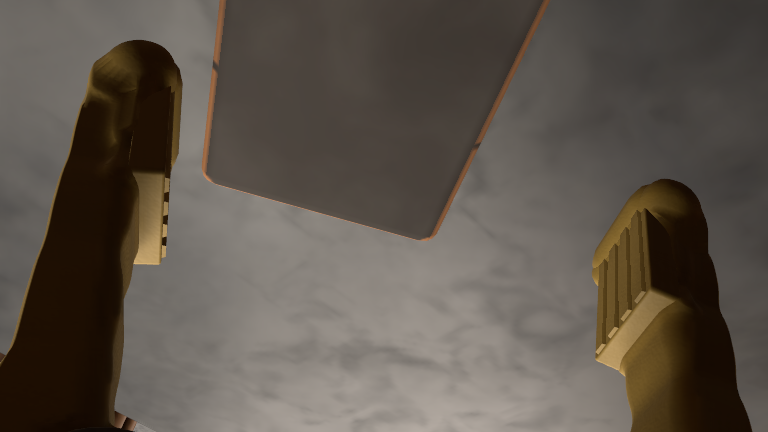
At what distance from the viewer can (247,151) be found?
0.573 feet

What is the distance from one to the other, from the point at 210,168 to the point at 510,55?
9.5cm

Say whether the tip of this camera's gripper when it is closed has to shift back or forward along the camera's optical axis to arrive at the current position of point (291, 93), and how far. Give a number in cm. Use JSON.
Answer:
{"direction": "forward", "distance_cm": 2.6}

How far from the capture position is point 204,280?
0.849 ft

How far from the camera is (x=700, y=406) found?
8.6 cm

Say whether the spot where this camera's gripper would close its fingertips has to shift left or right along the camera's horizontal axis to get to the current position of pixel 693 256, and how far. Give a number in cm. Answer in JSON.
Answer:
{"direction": "right", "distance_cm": 5.7}

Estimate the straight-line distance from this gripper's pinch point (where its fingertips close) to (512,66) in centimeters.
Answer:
4.2

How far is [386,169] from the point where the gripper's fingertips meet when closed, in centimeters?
4.0

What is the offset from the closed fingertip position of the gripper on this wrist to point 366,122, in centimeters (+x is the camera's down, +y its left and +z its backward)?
(-1.5, 1.0, -3.0)

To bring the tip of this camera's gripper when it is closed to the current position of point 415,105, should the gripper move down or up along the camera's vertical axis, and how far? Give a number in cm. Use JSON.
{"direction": "up", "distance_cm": 1.8}

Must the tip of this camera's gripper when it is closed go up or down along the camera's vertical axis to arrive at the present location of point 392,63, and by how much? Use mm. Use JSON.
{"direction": "up", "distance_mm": 28}

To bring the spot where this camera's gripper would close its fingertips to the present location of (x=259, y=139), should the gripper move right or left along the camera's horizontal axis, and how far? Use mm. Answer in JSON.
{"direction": "left", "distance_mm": 42}

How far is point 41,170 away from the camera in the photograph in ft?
0.740

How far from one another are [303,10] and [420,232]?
79mm

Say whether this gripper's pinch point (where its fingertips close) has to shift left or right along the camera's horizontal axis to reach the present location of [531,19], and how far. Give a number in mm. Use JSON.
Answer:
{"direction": "right", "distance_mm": 31}

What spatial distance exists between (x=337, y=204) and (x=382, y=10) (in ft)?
0.210

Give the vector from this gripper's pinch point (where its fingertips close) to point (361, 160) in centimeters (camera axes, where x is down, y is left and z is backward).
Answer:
(-0.5, 1.2, -3.8)

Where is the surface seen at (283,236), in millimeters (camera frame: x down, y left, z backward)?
(8, 41, -237)

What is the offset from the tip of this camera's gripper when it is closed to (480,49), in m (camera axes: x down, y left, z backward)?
(-0.030, -0.019, -0.013)

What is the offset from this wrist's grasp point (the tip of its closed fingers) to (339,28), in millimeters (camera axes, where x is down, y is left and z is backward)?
(-36, 16, -13)
